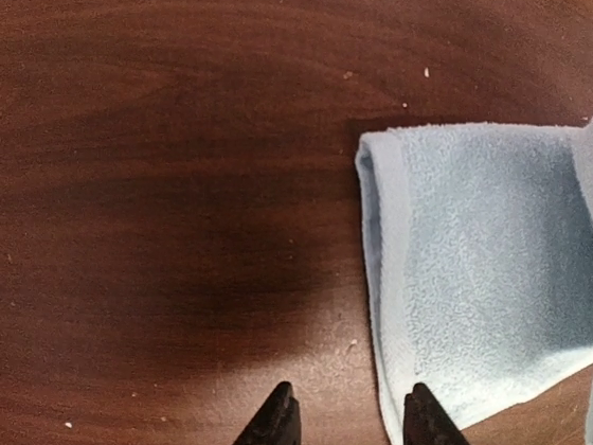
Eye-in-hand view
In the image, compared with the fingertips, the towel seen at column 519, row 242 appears higher.
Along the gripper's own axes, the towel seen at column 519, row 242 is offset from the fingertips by 79 millimeters right, 11 millimeters up and 74 millimeters forward.
